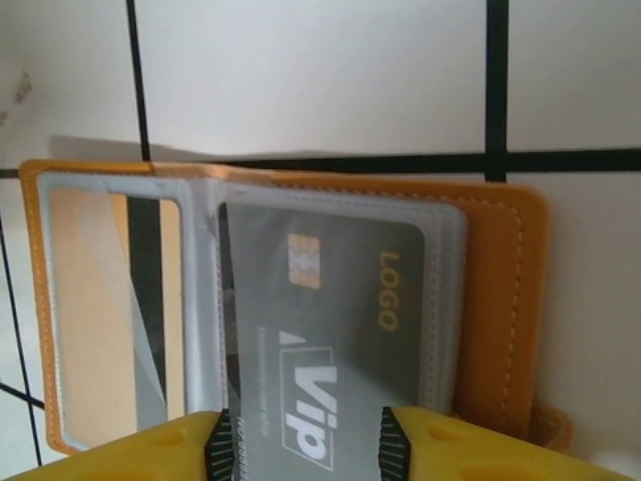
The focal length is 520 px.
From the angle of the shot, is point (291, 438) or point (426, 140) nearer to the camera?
point (426, 140)

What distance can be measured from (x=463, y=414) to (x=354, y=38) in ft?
0.257

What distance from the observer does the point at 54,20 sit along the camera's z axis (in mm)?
164

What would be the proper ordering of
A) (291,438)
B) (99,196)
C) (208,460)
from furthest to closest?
(99,196)
(291,438)
(208,460)

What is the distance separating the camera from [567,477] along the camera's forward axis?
0.067 meters

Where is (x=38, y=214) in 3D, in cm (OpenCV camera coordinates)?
(-9.1, -0.8, 16.3)

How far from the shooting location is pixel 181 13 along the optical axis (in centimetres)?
13.4

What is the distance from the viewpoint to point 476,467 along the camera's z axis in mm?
71

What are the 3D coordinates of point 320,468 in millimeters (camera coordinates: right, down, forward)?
(0, 53, 120)

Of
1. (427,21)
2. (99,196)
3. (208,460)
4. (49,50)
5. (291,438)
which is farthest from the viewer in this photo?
(49,50)

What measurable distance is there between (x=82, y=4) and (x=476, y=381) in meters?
0.152

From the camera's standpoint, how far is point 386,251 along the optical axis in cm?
10.0

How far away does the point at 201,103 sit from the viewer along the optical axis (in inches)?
5.34

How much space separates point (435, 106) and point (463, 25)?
0.049 feet

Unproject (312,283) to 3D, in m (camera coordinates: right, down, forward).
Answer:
(-0.002, 0.009, 0.113)

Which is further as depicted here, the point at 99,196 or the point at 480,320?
the point at 99,196

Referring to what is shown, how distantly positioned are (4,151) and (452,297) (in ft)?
0.607

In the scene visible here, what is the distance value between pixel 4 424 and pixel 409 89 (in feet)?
0.831

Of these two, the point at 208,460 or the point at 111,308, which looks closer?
the point at 208,460

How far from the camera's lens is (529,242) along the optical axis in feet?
0.299

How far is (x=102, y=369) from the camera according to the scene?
160mm

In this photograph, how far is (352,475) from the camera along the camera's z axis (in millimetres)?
116
